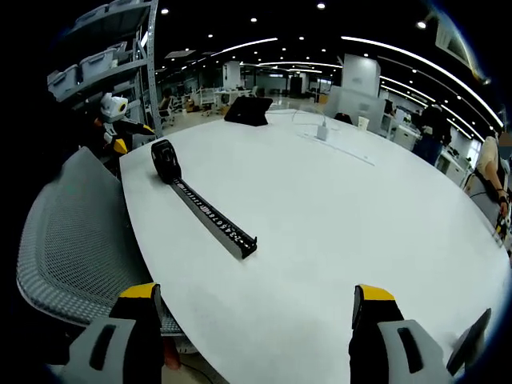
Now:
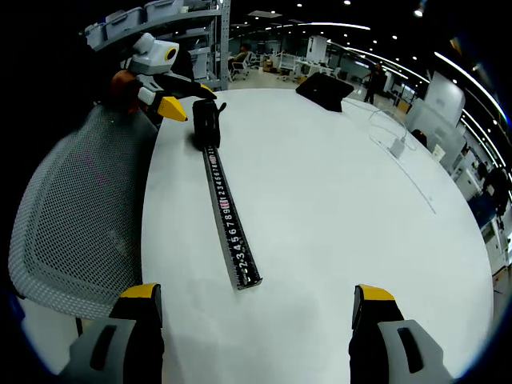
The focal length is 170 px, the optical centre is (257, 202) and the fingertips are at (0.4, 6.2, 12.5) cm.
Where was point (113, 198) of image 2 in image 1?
[105, 228]
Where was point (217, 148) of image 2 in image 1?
[180, 178]
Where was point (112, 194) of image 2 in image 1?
[104, 226]
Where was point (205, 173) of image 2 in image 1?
[178, 198]
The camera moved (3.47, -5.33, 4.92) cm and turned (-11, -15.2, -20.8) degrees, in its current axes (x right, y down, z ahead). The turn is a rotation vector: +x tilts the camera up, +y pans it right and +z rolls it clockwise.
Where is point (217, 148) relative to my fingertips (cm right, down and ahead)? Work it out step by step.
Match in image 1: (180, 178)
Lens distortion: too large to triangulate
Depth ≈ 28.6 cm
Right of the camera ≈ -7.1 cm
Down from the camera ≈ -9.6 cm
From the fingertips = (right, down, depth) − fingertips = (-7.1, -9.6, 28.6) − (0.4, 6.2, 12.5) = (-7.5, -15.8, 16.1) cm
Is that point where the fingertips would close? no
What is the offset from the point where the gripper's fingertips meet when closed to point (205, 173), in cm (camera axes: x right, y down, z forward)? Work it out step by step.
Match in image 1: (178, 198)
Lens distortion: too large to triangulate
Depth ≈ 24.9 cm
Right of the camera ≈ -8.0 cm
Down from the camera ≈ -4.5 cm
From the fingertips = (right, down, depth) − fingertips = (-8.0, -4.5, 24.9) − (0.4, 6.2, 12.5) = (-8.4, -10.7, 12.4) cm
Is that point where the fingertips would close? no
